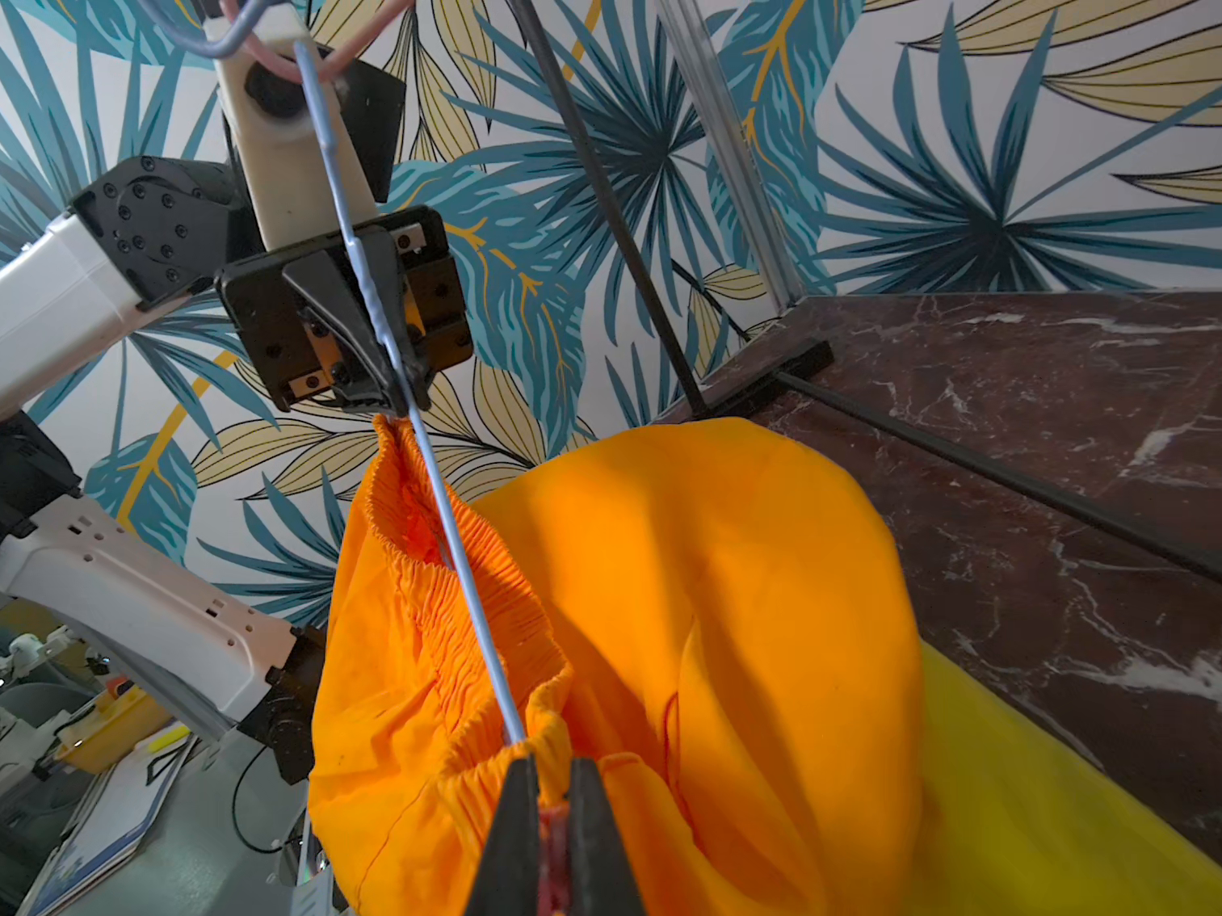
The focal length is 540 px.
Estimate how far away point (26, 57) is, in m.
0.53
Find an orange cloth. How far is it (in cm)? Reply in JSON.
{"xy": [688, 573], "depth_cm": 24.2}
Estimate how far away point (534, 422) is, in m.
0.80
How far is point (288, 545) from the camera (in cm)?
74.0
